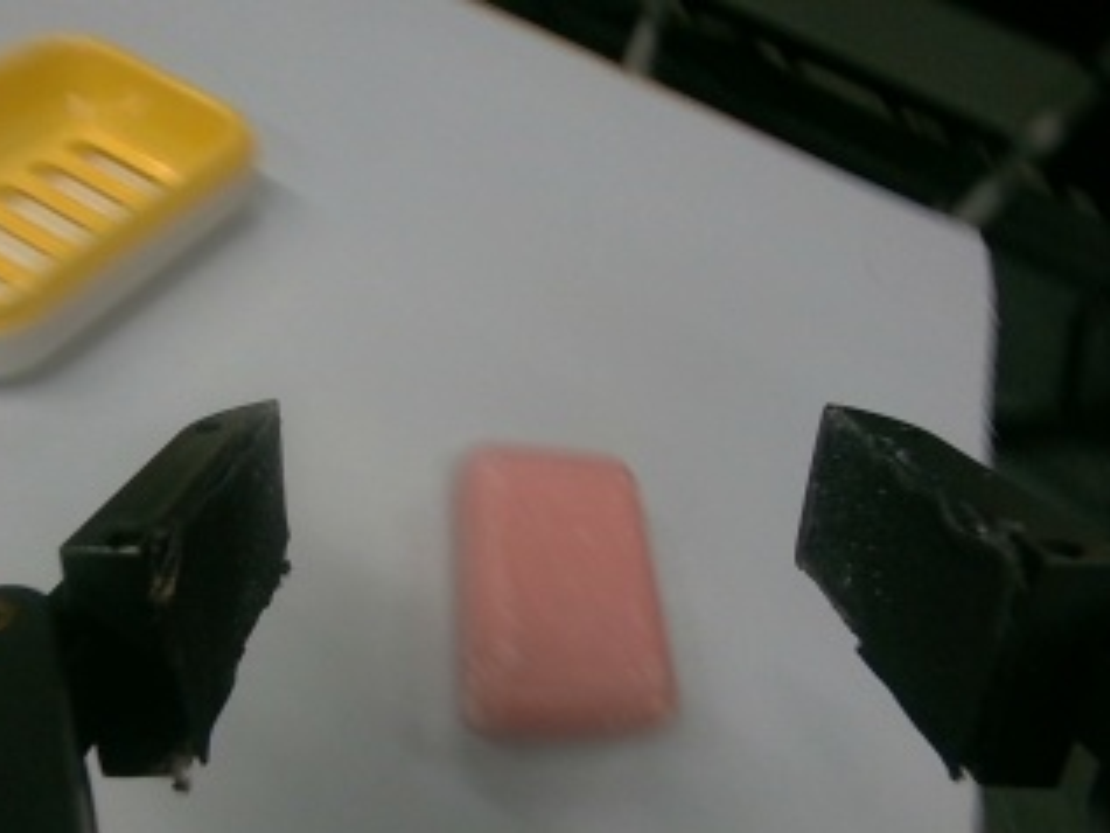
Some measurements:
Prompt: Is the soap at column 565, row 589's width under 2 centimeters? (yes/no)
Response: No.

Prompt: Estimate the physical length of the soap at column 565, row 589 from the picture. Measure in cm. Answer in a sentence.
Response: My estimate is 7.8 centimeters.

